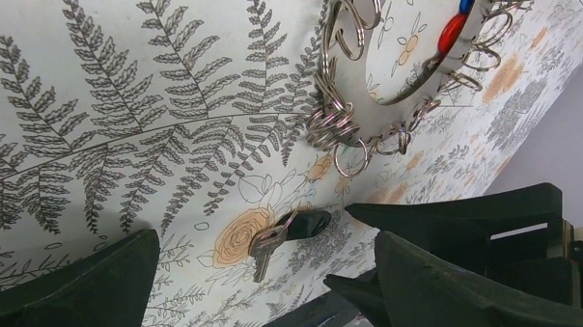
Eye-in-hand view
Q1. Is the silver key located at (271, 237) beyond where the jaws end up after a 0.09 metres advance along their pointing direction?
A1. no

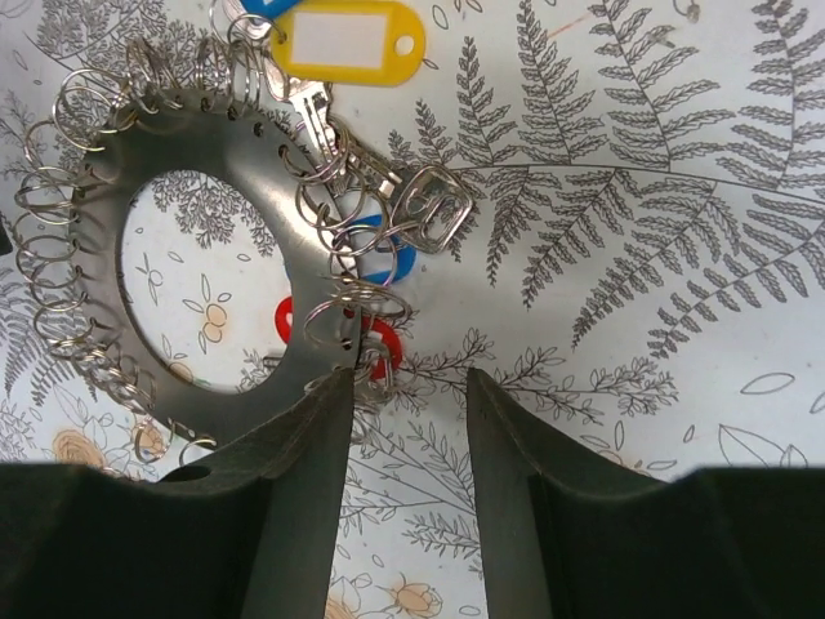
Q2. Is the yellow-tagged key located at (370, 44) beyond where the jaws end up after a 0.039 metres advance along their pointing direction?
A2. yes

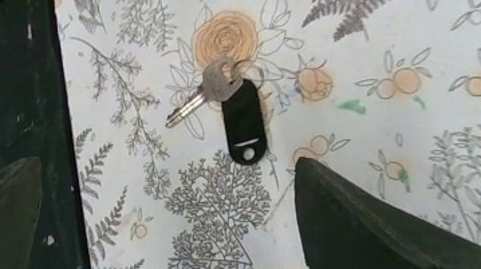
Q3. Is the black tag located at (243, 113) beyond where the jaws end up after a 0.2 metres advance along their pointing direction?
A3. no

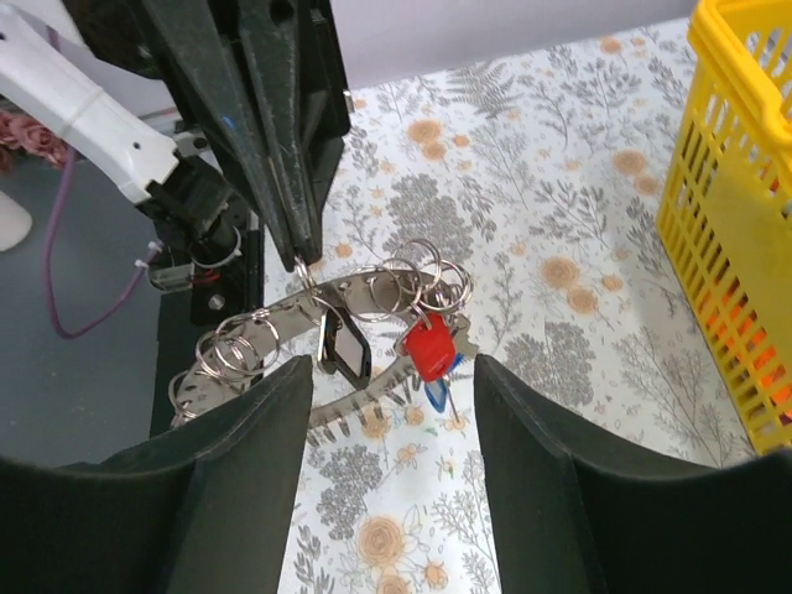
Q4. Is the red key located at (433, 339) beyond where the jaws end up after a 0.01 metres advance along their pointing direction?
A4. yes

